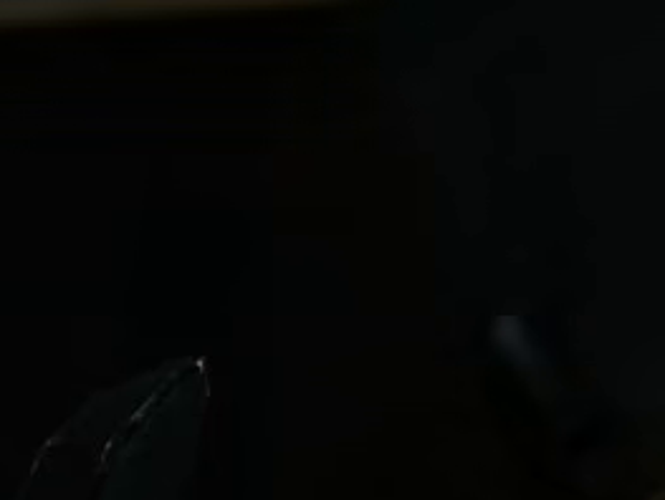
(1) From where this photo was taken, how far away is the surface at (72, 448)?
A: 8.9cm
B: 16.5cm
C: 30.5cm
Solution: A: 8.9cm
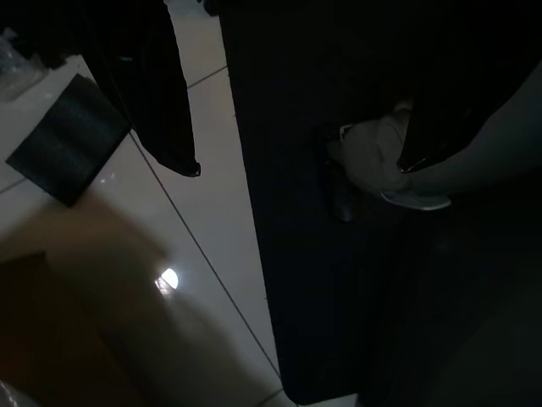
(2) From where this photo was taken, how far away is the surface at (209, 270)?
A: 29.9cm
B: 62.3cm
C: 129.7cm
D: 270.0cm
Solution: B: 62.3cm
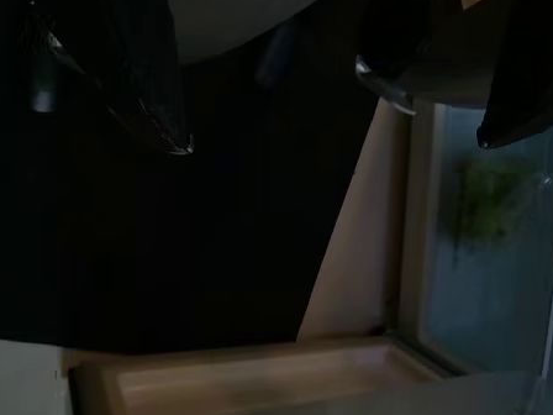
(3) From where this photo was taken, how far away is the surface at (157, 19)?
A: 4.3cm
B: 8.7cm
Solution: B: 8.7cm
